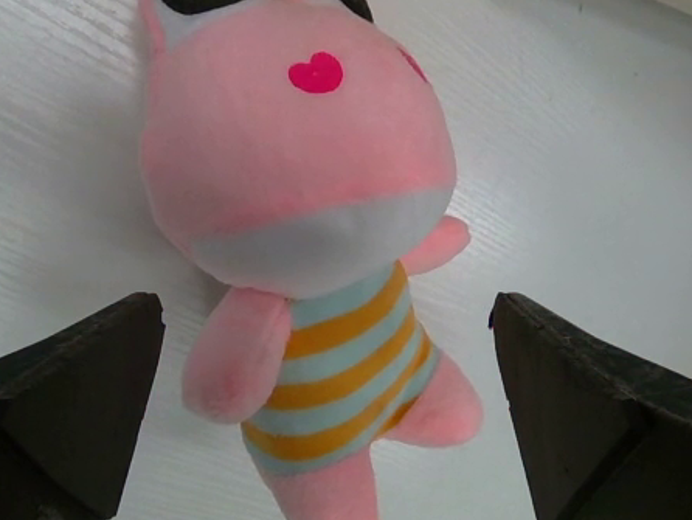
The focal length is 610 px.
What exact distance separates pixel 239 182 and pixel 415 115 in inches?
2.20

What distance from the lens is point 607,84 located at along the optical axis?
29.8cm

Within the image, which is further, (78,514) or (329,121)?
(329,121)

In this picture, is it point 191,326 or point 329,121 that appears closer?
point 329,121

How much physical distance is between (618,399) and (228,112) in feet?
0.395

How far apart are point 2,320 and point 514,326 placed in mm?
189

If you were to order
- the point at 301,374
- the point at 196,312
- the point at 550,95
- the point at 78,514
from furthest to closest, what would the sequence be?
the point at 550,95
the point at 196,312
the point at 301,374
the point at 78,514

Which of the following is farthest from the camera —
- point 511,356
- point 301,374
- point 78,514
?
point 301,374

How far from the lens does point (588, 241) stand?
317mm

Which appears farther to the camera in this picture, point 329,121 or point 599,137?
point 599,137

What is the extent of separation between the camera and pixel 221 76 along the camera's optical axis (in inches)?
6.46

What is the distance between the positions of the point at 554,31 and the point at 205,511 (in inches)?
10.73

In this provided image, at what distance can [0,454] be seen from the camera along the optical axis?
8.4 centimetres

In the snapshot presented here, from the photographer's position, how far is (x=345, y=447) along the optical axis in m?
0.210

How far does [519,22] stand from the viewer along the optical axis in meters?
0.272

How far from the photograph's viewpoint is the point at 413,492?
315 mm

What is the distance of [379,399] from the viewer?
0.218 m

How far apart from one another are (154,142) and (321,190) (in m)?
0.051

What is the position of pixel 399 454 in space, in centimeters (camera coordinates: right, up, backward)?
(2.7, -9.7, -30.6)

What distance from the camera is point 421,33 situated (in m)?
0.257

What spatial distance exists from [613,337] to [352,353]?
20.2 centimetres

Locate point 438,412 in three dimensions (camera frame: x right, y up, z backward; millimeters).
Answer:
(36, -59, -237)

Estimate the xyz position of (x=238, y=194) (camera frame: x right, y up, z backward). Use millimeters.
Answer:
(-29, 18, -164)
